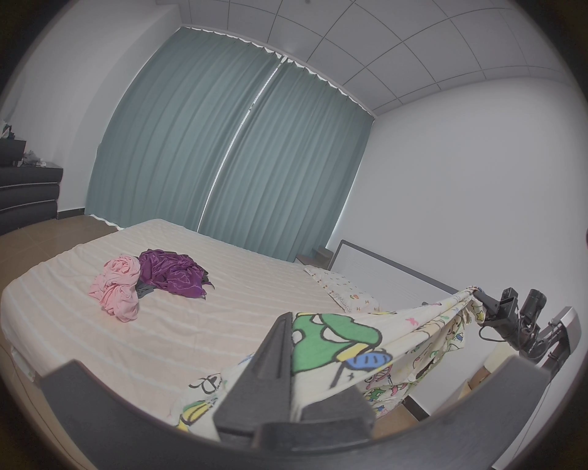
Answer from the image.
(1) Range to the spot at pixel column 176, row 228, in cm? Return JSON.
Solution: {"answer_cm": 121.8}
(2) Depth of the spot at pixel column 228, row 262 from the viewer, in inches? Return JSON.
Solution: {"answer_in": 42.1}
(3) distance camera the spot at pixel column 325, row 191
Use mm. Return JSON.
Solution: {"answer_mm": 2044}
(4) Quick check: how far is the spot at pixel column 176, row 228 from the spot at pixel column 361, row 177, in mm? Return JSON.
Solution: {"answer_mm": 2234}
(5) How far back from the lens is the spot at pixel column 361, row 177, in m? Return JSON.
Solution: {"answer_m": 1.978}
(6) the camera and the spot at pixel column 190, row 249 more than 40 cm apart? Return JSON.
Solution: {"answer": true}
